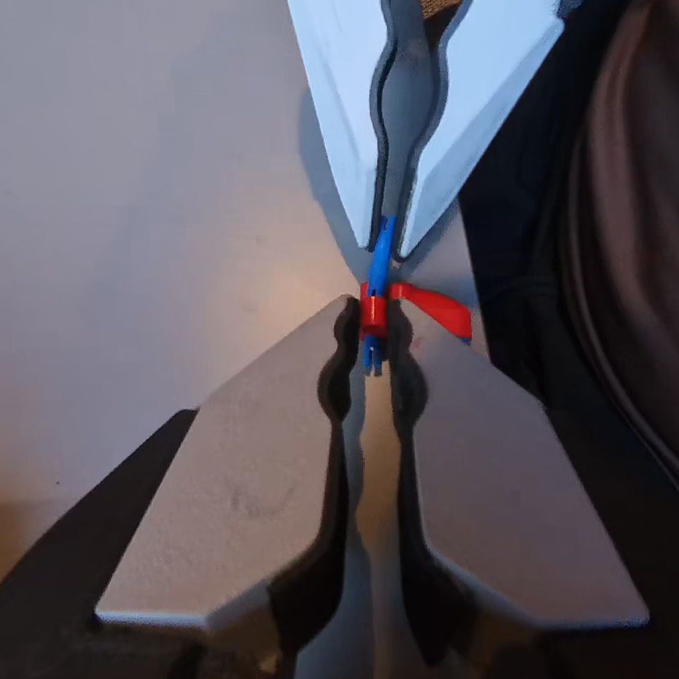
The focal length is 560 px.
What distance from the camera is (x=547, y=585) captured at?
65mm

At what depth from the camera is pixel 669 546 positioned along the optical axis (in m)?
0.068

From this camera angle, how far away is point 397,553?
14.1 cm

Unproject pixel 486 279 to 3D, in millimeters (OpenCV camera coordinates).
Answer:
(79, -31, 294)

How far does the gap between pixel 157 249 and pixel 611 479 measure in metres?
0.138

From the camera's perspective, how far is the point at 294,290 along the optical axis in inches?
6.50

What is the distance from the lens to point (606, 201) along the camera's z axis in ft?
0.739

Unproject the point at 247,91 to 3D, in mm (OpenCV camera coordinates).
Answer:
(-29, -80, 187)

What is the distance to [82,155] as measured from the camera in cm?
18.1

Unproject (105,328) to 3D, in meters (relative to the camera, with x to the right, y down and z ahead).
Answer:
(-0.065, -0.002, 0.163)

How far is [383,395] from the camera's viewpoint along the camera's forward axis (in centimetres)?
15.5

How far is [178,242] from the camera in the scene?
0.171 m

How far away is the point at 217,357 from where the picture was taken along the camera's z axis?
15.9 centimetres
